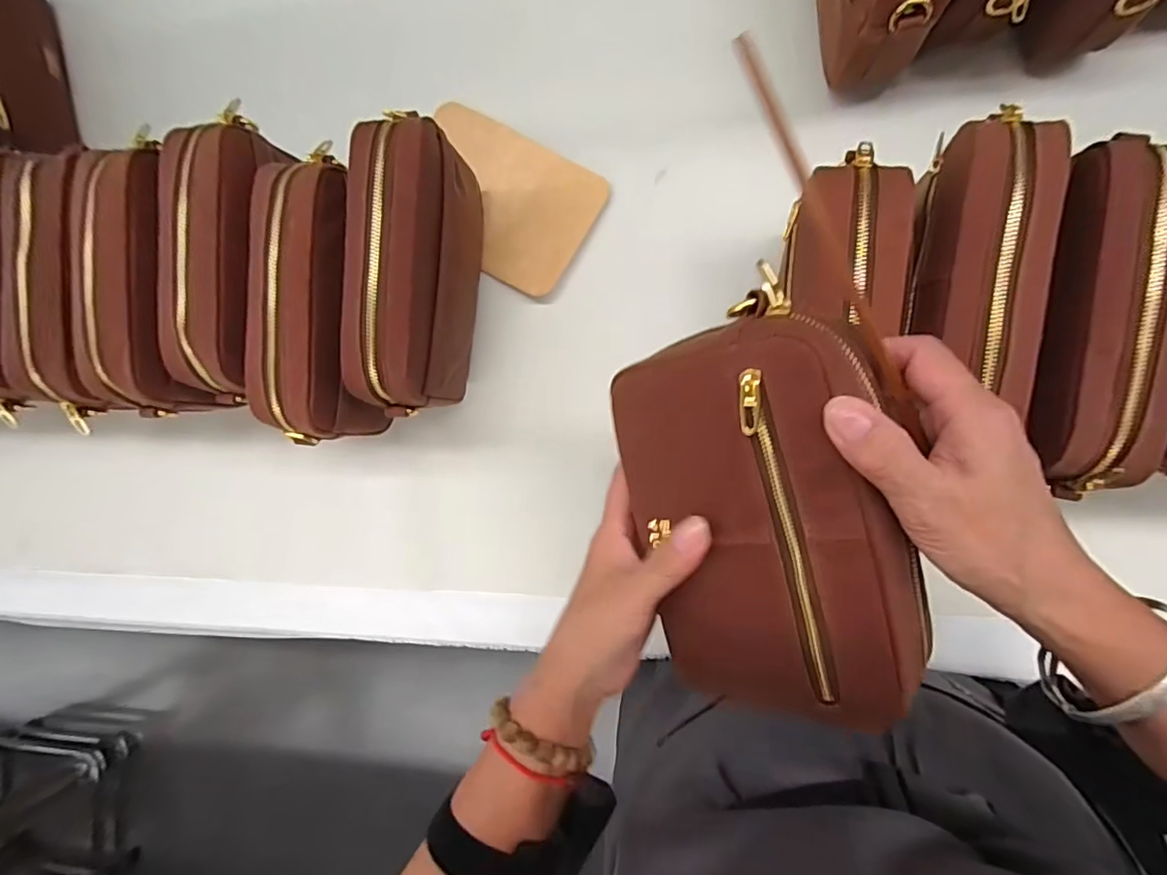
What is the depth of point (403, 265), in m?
0.38
